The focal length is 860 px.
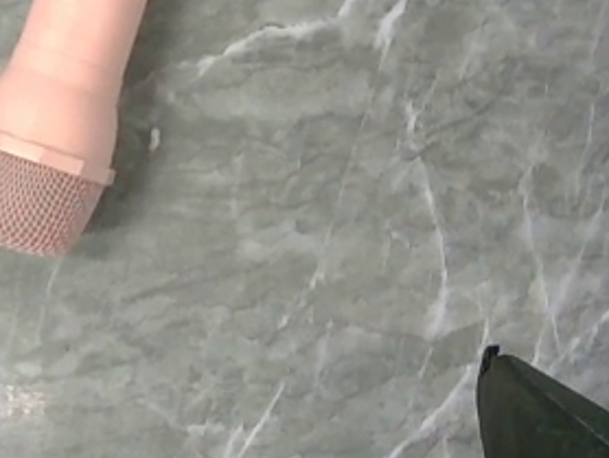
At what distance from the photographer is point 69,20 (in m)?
0.266

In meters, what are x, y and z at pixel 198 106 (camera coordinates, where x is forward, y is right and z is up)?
(0.307, -0.038, 0.043)

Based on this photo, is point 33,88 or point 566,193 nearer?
point 33,88

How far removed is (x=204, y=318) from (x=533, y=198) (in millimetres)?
126

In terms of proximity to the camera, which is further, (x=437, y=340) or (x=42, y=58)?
(x=437, y=340)

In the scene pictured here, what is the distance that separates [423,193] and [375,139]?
2.6 centimetres

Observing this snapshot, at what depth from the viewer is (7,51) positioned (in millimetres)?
303

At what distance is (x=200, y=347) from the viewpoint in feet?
1.024

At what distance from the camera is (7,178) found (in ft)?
0.852

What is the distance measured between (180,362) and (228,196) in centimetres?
6.3

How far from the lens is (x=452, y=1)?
30.8 cm

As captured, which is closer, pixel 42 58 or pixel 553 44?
pixel 42 58

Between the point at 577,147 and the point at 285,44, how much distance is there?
0.360ft

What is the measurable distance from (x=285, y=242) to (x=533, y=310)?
9.3cm

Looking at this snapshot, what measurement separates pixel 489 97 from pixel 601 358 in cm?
10.3

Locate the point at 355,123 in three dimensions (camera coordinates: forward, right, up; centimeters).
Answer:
(30.9, 1.8, 3.7)

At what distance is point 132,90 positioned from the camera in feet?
1.002

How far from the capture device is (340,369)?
0.315 metres

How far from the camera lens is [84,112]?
267mm

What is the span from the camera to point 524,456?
0.123 m

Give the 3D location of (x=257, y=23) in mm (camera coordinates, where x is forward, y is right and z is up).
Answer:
(306, -17, 72)
